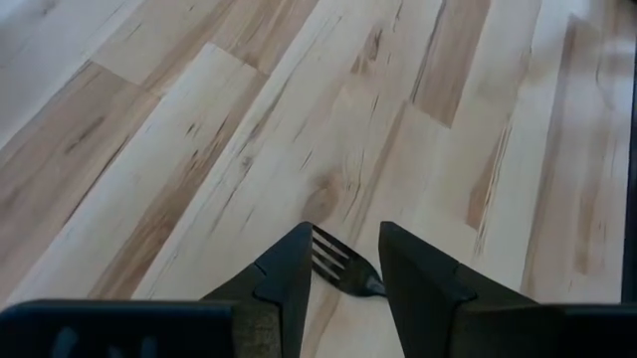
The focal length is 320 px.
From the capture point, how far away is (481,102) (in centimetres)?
25.9

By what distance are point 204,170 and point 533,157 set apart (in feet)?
0.831

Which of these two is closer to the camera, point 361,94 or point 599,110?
point 361,94

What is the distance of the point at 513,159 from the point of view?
0.254 meters

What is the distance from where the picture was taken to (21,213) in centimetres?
14.9

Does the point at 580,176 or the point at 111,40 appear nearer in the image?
the point at 111,40

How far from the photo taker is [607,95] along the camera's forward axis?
31.6 cm

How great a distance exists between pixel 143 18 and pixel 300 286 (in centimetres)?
19.7

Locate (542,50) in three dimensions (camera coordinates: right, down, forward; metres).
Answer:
(0.211, -0.125, 0.303)

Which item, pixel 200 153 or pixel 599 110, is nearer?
pixel 200 153

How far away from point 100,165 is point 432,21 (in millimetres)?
263

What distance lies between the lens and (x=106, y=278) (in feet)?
0.500

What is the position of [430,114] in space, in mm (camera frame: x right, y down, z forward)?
(82, -50, 240)

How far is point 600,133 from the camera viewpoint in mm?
297

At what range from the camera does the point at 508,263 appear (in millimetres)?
226

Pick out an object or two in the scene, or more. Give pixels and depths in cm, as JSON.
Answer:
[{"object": "tines", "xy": [331, 256], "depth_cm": 18.8}]

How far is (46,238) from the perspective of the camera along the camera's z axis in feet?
0.490

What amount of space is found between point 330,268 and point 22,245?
0.489 feet
